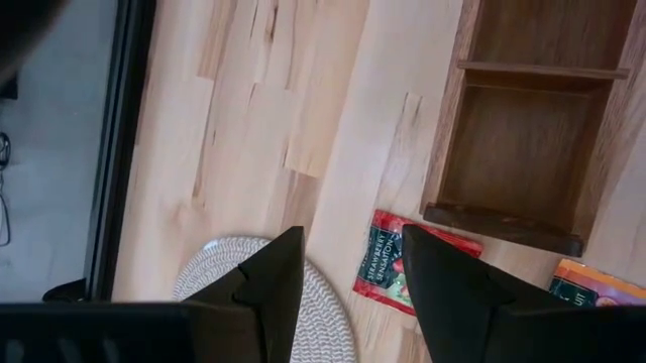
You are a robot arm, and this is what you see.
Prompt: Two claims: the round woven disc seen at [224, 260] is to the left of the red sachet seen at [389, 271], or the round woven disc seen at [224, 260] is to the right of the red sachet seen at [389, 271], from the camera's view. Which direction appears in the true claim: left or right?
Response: left

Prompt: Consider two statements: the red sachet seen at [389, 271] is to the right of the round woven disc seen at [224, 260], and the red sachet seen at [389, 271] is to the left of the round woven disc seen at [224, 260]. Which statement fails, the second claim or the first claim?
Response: the second claim

